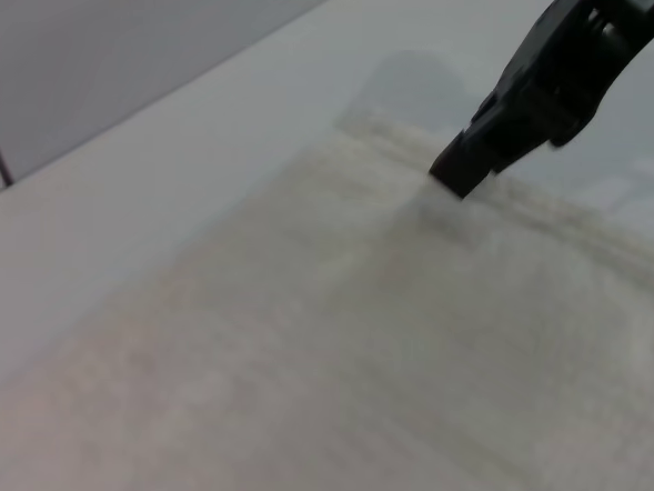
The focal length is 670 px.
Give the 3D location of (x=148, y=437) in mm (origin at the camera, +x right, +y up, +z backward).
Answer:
(-63, -68, -240)

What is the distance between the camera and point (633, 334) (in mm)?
258

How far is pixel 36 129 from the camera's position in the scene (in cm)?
33.5

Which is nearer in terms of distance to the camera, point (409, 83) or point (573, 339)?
point (573, 339)

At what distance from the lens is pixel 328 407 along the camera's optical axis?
0.24 meters

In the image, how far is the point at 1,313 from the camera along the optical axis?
285mm

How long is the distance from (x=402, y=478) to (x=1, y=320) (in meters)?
0.18

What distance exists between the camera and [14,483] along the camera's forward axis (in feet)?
0.76

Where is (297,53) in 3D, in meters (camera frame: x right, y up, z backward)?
(-0.018, 0.117, -0.415)

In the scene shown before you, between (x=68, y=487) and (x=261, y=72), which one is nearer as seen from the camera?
(x=68, y=487)

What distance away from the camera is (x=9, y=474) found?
0.766ft

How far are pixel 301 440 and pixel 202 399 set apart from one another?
41mm

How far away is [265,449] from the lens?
23.4cm

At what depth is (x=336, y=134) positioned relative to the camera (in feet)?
1.17

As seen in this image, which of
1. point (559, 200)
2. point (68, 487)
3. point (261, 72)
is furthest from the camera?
point (261, 72)

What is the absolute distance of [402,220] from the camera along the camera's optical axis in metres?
0.31

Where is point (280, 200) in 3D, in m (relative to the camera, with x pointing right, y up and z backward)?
(-0.022, 0.022, -0.323)

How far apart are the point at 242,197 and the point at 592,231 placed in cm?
15.9

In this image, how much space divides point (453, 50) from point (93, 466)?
0.988ft

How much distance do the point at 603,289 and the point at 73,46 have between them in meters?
0.26

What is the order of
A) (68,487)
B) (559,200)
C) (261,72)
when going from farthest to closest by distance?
(261,72) > (559,200) > (68,487)

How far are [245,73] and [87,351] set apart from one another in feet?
0.66

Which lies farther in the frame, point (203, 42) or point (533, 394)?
point (203, 42)
